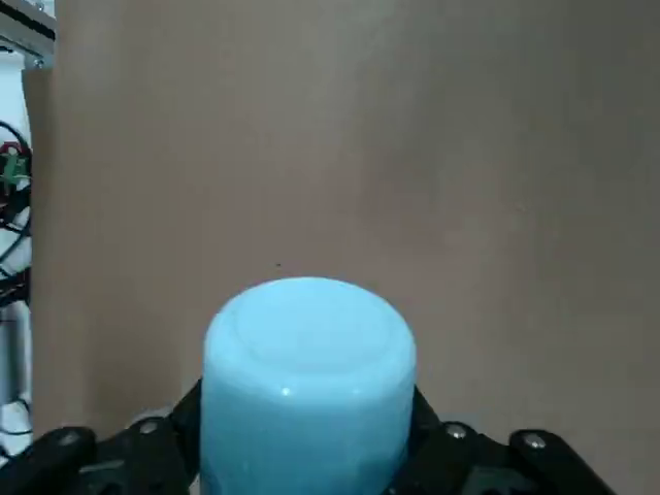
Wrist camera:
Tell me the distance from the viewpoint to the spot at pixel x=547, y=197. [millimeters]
about 348 millimeters
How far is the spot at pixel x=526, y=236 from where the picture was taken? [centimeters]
about 35 centimeters
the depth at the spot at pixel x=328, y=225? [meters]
about 0.39 meters
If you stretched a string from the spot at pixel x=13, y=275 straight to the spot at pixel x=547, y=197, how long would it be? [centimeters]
about 57 centimeters
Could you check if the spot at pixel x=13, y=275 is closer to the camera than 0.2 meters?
no
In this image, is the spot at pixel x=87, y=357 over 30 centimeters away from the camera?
yes
